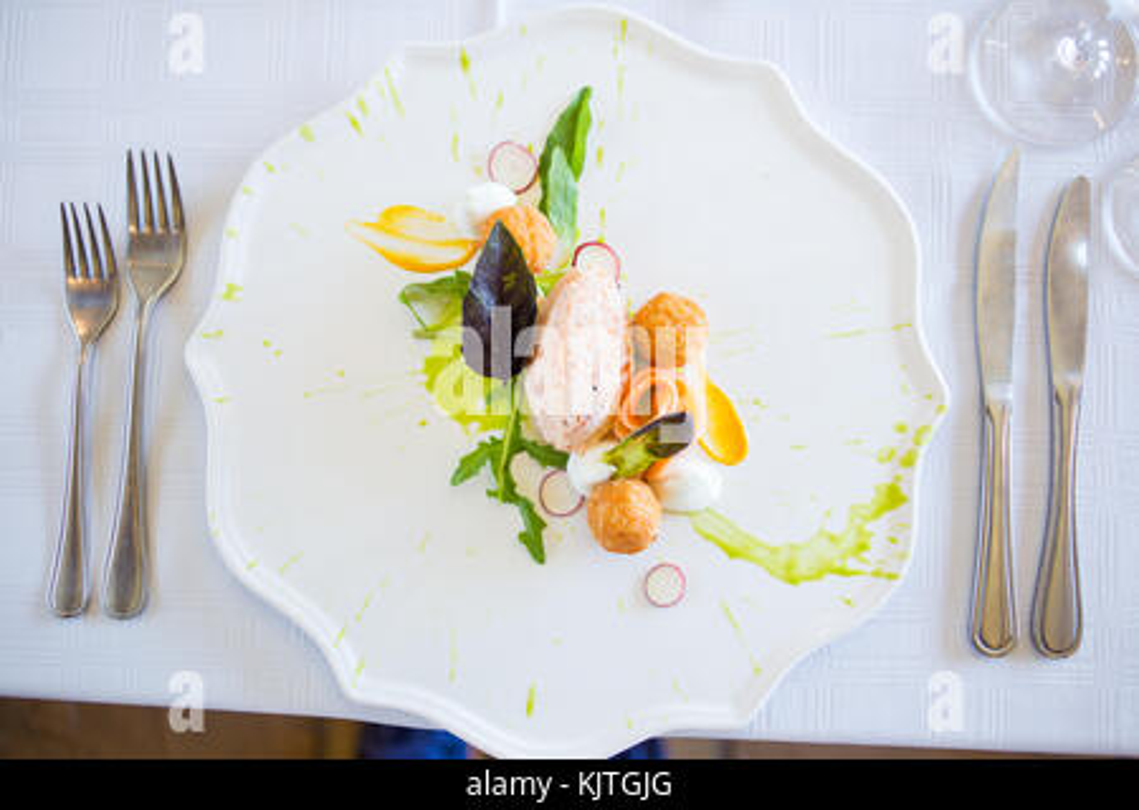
- So how long's the knife near 998,413 (cm)? No need to be exact. Tell me briefly.
- Probably 22 centimeters.
- Need the fork handle near 130,499's length. Give it in cm. No need to be exact. Tell me briefly.
- close to 14 centimeters
- Can u tell how long the fried croquette ball near 527,234 is
Give it in cm. No need to be exact. Tell me briefly.
- Maybe 3 centimeters.
- Before I go further, how long is the fork near 148,289 (cm)? No need to be exact. Tell me briefly.
- I'd say 21 centimeters.
- Need depth of the fried croquette ball near 527,234 from the camera. Give it in cm. No need to be exact. Tell me briefly.
- Close to 42 centimeters.
